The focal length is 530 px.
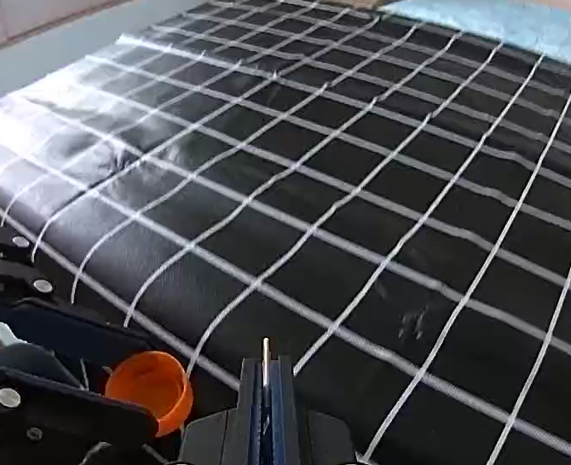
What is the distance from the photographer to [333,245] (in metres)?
0.278

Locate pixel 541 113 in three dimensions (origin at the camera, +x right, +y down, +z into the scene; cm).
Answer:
(21.1, -9.9, 39.1)

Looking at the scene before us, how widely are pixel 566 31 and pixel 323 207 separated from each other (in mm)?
1539

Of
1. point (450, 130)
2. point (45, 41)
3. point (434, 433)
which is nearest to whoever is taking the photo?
point (434, 433)

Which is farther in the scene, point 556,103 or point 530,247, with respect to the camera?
point 556,103

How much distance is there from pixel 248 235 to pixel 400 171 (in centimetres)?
10.9

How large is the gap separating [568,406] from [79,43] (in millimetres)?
1609

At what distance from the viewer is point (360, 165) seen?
0.334m

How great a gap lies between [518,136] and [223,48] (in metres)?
0.288

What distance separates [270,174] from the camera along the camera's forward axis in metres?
0.330

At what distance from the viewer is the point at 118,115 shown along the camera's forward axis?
395 millimetres

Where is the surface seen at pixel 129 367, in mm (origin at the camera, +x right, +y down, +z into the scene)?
(-52, 44, 164)

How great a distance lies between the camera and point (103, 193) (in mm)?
317

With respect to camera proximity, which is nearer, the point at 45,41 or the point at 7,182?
the point at 7,182

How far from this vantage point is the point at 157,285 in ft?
0.850

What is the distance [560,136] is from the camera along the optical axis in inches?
14.28

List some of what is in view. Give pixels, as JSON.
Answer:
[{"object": "thin strip", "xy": [267, 357]}]

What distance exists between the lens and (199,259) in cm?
27.1
